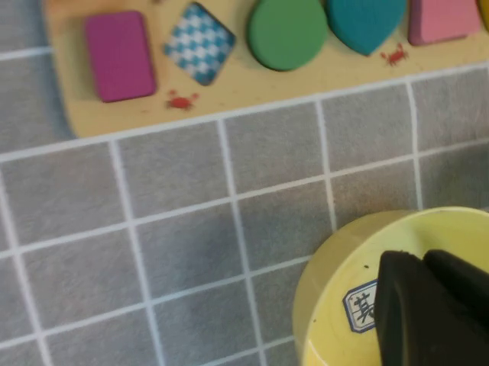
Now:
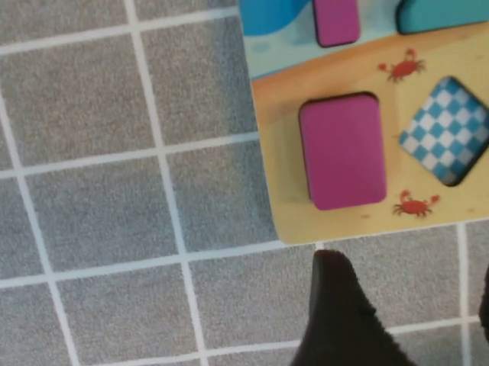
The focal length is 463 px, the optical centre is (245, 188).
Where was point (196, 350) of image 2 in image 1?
[9, 244]
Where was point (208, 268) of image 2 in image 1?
[16, 168]
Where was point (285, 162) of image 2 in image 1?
[75, 67]
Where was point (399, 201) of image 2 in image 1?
[168, 98]
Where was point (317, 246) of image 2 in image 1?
[111, 143]
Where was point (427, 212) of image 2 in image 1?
[191, 106]
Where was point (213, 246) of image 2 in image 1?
[19, 146]
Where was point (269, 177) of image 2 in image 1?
[62, 80]
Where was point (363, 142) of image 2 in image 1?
[132, 46]
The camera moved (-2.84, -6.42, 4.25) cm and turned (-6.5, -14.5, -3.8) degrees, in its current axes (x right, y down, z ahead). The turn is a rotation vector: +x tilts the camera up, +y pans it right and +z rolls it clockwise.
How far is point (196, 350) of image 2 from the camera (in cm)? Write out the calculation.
In image 1: (9, 244)
Lens distortion: small
Without the rotation = (9, 244) rotated by (6.5, 14.5, 3.8) degrees = (142, 178)
Parallax in y = 178 - 350 = -172 px
Pixels from centre = 178 - 188 = -10 px
Depth = (focal length × move down - pixels from centre × move ahead) / parallax = (463 × (-6.42) - (-10) × 4.25) / (-172) = (-2972.46 - (-42.5)) / (-172) = -2929.96 / (-172) = 17.0 cm
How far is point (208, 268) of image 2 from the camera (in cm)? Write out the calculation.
In image 1: (16, 168)
Lens distortion: small
Without the rotation = (16, 168) rotated by (6.5, 14.5, 3.8) degrees = (150, 108)
Parallax in y = 108 - 268 = -160 px
Pixels from centre = 108 - 188 = -80 px
Depth = (focal length × move down - pixels from centre × move ahead) / parallax = (463 × (-6.42) - (-80) × 4.25) / (-160) = (-2972.46 - (-340)) / (-160) = -2632.46 / (-160) = 16.5 cm
